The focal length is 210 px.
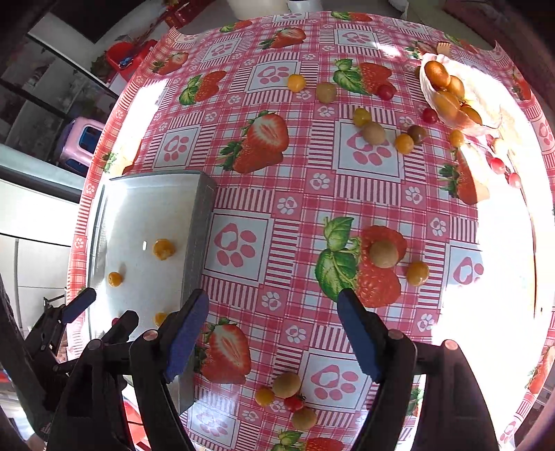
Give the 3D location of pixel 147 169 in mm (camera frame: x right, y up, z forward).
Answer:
(-189, 103, 275)

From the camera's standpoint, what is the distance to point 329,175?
0.20 m

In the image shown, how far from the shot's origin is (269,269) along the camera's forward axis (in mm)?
204

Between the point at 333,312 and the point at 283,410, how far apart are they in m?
0.13

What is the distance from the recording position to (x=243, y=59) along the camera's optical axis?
0.27 m

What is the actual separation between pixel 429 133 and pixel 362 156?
0.10m

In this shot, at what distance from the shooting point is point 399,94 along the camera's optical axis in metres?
0.19

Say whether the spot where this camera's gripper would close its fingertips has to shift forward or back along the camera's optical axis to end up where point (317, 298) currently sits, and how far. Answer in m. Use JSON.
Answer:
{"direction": "forward", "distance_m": 0.058}

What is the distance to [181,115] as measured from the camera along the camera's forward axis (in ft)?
0.90

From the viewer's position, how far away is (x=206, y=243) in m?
0.23

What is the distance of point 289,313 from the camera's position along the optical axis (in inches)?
7.56

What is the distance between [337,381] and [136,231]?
307 mm

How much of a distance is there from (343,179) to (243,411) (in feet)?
0.92

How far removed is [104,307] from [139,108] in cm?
37.0

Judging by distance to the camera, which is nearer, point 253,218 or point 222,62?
point 253,218

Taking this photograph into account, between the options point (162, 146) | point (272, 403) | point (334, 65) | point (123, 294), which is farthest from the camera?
point (162, 146)

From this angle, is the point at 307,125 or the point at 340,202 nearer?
the point at 340,202

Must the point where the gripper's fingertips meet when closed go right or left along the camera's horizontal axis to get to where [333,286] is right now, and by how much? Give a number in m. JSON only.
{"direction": "right", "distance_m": 0.055}

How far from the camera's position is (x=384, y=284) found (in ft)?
0.56

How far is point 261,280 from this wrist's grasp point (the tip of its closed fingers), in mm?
76

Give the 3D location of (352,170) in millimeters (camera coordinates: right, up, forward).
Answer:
(80, 66, 195)

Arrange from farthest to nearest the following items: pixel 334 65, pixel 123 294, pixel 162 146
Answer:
pixel 162 146 → pixel 123 294 → pixel 334 65

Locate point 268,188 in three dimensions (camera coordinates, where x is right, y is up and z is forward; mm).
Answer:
(-4, 50, 216)

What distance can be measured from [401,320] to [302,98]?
0.27 meters

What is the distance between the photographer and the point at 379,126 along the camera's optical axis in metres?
0.17

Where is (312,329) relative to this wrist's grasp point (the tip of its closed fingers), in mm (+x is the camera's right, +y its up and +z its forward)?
(36, -50, 55)

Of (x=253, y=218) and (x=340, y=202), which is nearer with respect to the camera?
(x=340, y=202)
